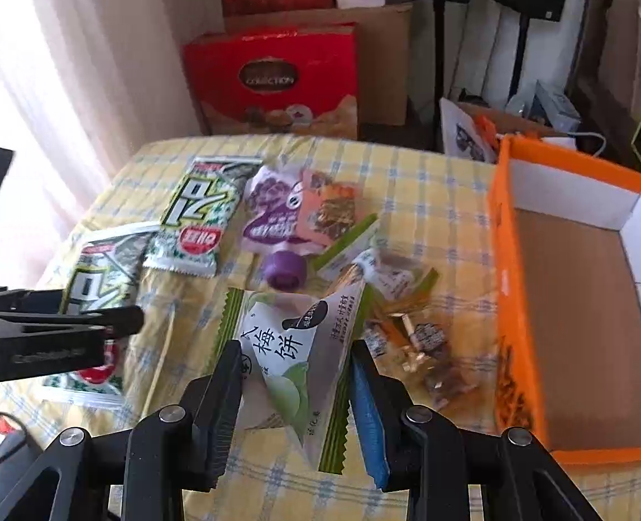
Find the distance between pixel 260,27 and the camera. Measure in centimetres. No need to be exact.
55 cm

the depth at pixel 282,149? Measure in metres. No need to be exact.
0.36 m

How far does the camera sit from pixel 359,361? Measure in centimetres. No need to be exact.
10 cm

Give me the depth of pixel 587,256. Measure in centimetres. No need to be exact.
25 cm

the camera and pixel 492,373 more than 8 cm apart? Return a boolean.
True

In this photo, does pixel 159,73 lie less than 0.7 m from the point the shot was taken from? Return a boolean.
True

